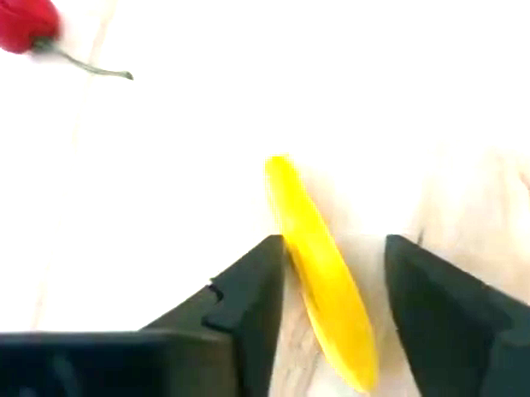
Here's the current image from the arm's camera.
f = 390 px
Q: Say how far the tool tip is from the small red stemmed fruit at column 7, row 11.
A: 11.2cm in a straight line.
